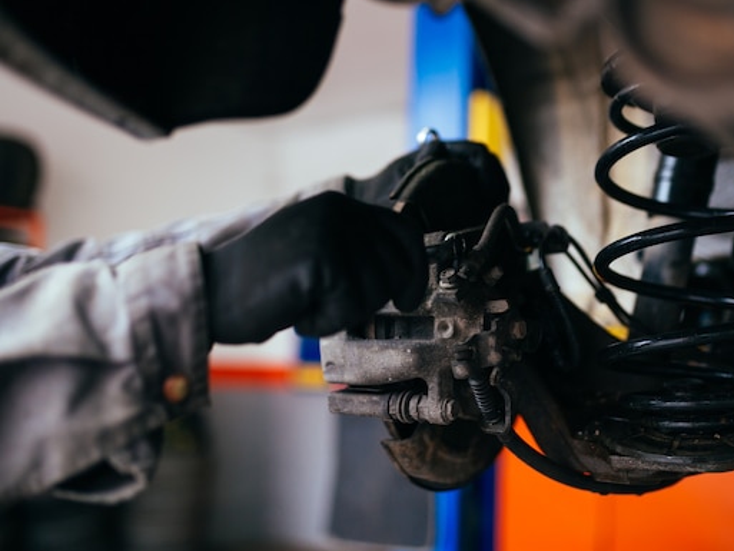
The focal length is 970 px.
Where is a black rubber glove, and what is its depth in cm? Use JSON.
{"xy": [312, 269], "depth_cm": 56.1}
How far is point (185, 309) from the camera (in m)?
0.609
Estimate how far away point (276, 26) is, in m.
0.776
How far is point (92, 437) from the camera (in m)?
0.605
